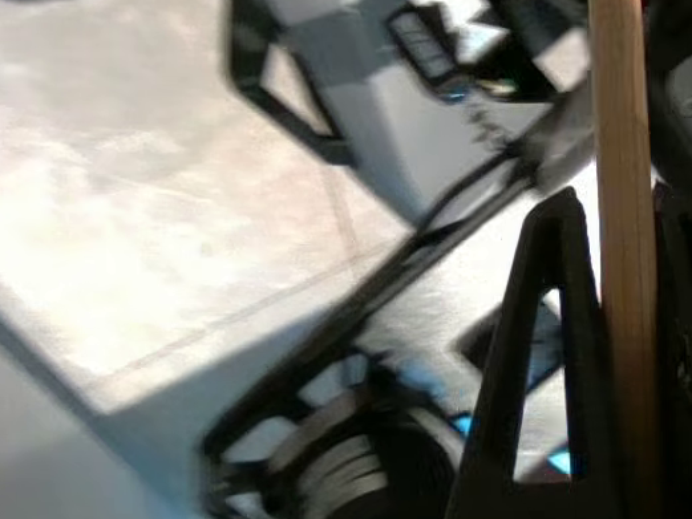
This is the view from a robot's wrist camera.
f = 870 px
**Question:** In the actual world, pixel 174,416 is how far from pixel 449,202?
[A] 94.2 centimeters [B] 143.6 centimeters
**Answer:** [A]

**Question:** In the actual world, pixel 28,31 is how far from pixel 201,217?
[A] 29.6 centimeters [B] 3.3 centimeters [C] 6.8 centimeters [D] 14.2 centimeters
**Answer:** [A]

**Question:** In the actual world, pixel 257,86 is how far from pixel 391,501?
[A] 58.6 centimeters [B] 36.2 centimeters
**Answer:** [B]

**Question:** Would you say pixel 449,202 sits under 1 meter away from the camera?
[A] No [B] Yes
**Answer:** [B]

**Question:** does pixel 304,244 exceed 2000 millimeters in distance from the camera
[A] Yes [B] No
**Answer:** [B]

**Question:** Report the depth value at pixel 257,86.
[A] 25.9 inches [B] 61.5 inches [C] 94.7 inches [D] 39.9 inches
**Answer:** [A]

